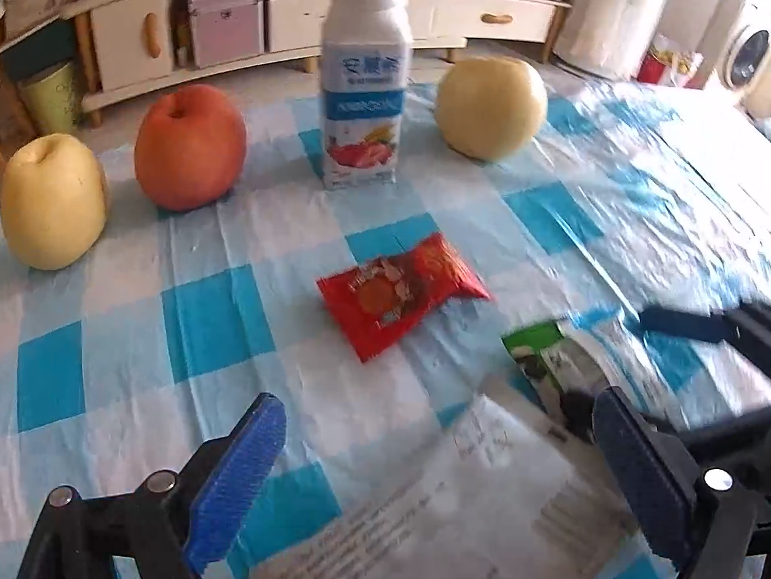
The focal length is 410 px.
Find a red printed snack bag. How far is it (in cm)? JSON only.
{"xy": [379, 300], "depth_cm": 18.9}
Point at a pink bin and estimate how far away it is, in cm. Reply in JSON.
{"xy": [224, 14], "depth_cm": 84.7}
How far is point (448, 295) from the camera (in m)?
0.19
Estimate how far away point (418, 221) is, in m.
0.25
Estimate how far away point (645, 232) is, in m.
0.28
